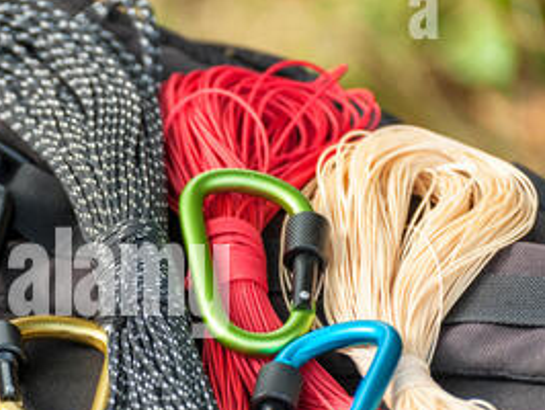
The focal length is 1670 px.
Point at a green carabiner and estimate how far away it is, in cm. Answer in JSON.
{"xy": [294, 255], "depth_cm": 64.6}
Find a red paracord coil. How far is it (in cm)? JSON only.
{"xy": [236, 226], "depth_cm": 66.1}
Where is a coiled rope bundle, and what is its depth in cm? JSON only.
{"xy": [117, 203], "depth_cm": 66.8}
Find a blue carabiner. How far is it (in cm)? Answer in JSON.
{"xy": [291, 382], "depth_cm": 60.0}
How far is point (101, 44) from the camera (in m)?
0.747
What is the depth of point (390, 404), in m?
0.607
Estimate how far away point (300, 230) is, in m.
0.643
